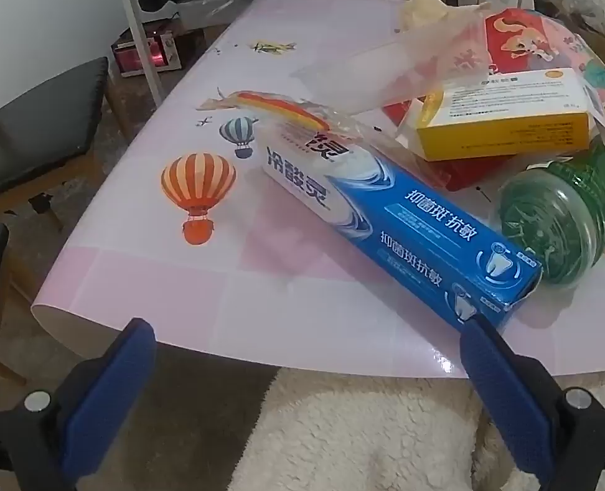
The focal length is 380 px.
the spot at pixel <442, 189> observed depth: 25.8 centimetres.
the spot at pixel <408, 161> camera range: 24.6 centimetres.
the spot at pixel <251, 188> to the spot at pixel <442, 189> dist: 13.9 centimetres.
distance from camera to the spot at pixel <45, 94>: 62.9 centimetres.
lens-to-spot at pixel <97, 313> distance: 22.0 centimetres.
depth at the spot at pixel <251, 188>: 28.2 centimetres.
